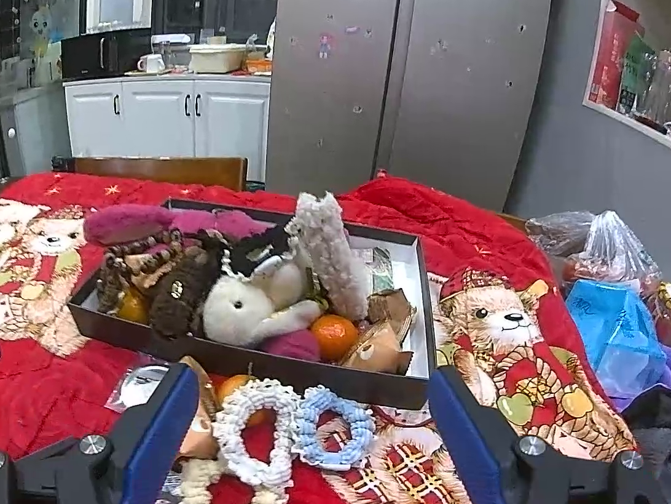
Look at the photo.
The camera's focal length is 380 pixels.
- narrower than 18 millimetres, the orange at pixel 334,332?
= no
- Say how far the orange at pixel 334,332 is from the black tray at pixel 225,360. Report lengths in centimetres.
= 8.7
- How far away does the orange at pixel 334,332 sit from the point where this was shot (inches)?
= 11.5
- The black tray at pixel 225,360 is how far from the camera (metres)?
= 0.274
